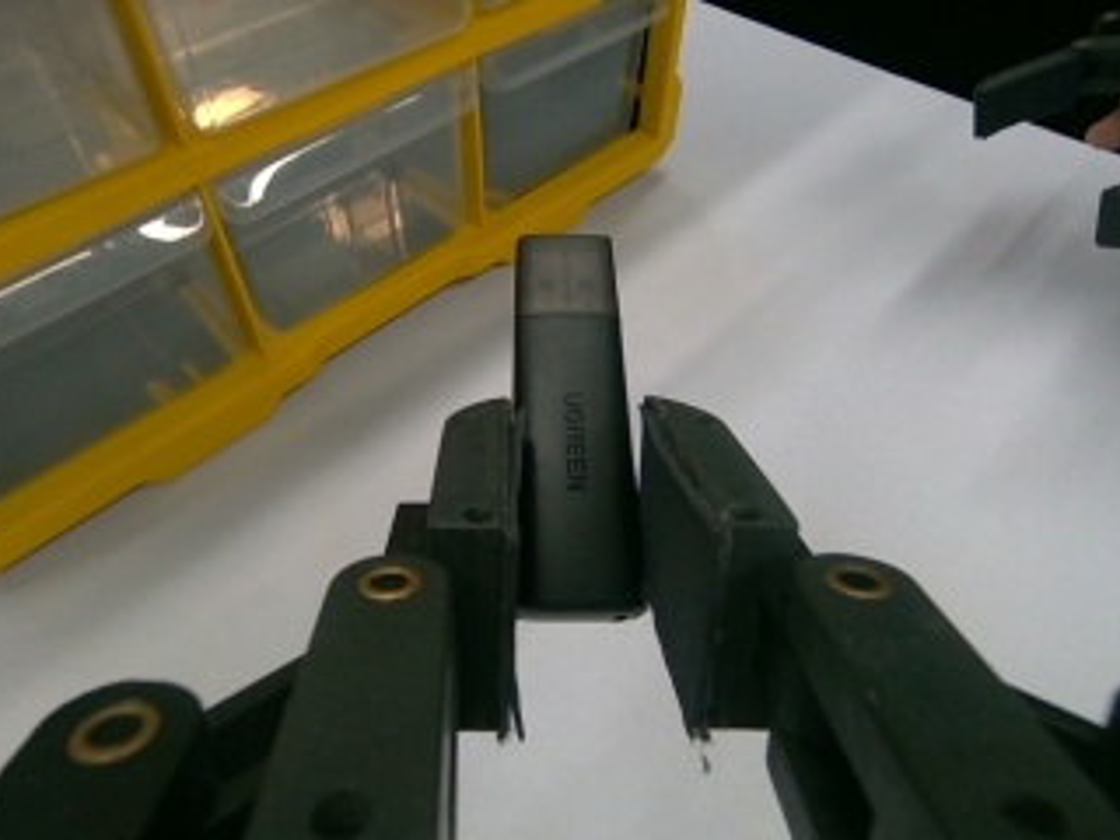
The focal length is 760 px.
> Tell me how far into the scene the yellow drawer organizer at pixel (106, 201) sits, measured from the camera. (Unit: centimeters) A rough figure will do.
23 centimeters
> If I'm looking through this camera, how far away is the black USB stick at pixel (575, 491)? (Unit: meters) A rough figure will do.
0.09 meters
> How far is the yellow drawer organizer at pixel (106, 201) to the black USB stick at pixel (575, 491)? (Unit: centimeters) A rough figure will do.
20 centimeters
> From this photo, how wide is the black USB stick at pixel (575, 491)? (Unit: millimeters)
13 millimeters
